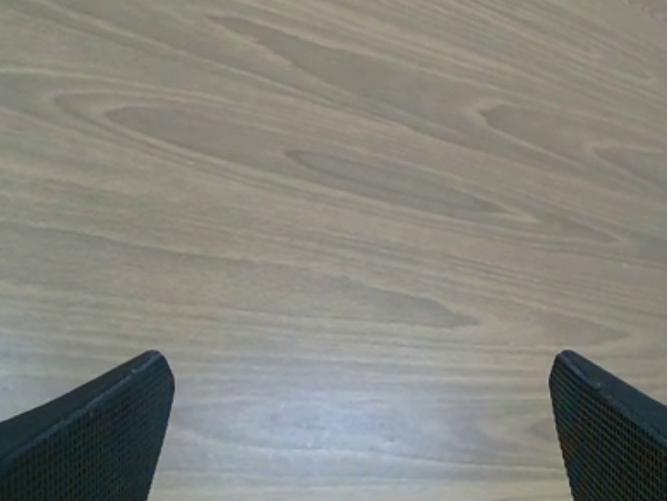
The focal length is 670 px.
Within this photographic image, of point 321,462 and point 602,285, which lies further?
point 602,285

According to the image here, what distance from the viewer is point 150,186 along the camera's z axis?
339 millimetres

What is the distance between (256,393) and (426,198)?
0.541 feet

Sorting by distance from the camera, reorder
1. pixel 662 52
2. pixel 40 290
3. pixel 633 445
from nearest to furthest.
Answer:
pixel 633 445 < pixel 40 290 < pixel 662 52

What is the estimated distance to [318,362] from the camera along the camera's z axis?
34.8 cm

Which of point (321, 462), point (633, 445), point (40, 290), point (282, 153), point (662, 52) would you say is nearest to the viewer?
point (633, 445)

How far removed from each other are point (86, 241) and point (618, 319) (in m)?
0.35

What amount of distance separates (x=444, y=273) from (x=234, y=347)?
0.14m

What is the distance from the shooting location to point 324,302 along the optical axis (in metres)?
0.36

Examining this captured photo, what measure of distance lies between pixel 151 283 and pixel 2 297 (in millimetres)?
62

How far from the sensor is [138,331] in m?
0.31

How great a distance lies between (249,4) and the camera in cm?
40.3

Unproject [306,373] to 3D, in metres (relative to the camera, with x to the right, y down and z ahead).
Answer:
(-0.014, 0.063, 0.343)

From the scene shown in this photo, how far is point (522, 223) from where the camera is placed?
0.45m

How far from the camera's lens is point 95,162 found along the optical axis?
1.086 ft

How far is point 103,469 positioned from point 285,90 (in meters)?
0.31

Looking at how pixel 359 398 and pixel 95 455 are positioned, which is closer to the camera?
pixel 95 455

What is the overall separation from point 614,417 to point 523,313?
0.33m

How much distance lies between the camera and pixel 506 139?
1.528 feet

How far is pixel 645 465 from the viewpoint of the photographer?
9.1cm

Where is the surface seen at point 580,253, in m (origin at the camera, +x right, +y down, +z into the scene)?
(0.175, 0.002, 0.463)

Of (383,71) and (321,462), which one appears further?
(383,71)

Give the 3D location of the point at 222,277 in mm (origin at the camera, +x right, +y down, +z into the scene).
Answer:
(-55, 14, 340)
